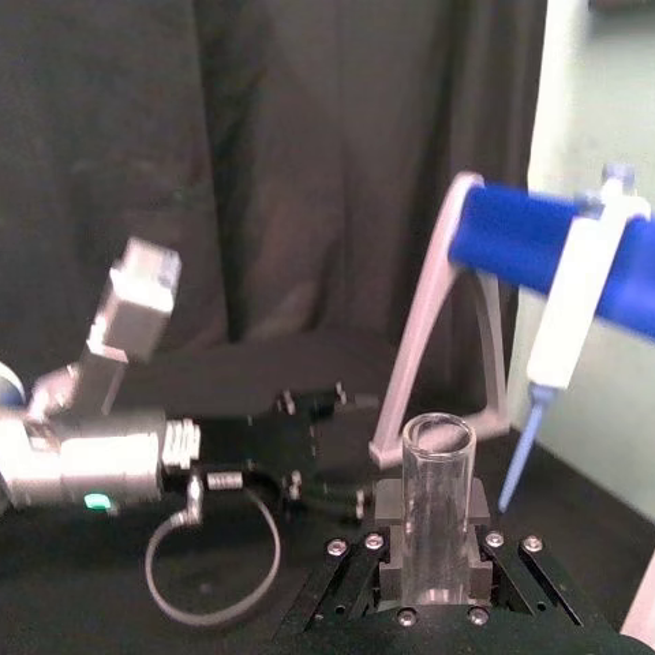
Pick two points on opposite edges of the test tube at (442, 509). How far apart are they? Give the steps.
True span ≈ 1.6 cm
Endpoints: (403, 509), (469, 510)
Span in the image = sqrt((469 - 403)^2 + (510 - 509)^2) = 66 px
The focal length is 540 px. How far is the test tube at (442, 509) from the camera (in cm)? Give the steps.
Depth = focal length * true span / span in the image = 540 * 1.6 / 66 = 13.1 cm
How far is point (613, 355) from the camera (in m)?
0.843
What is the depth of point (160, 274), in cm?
25.0
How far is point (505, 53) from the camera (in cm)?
78.2
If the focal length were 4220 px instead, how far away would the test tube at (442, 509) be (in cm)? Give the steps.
Depth = focal length * true span / span in the image = 4220 * 1.6 / 66 = 102.3 cm
